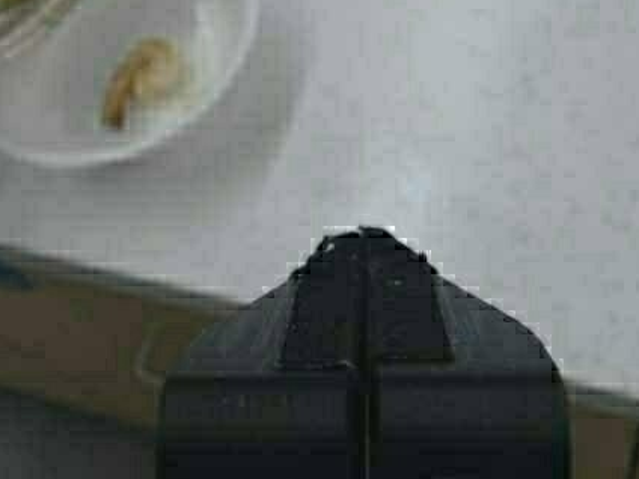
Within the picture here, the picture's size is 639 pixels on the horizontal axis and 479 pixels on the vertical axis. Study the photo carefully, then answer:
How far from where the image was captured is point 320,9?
18.25 inches

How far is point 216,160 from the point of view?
0.445 m

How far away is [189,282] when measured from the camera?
0.429m

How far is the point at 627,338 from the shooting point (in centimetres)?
36.5

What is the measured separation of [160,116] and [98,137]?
30 mm

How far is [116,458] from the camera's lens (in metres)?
1.321

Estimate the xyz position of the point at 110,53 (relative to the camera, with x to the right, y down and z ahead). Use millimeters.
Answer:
(-102, -91, 481)

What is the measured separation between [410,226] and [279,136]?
7.8 cm

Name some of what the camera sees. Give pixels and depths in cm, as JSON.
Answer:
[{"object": "shrimp", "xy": [142, 80], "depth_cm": 45.7}]

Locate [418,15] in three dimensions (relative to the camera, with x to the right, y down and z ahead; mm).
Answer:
(46, -105, 448)

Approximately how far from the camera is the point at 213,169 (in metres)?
0.444

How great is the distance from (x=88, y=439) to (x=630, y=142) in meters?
1.090

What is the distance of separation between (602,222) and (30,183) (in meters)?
0.263

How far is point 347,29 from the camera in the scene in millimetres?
455

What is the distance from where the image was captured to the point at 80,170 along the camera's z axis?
46.1cm
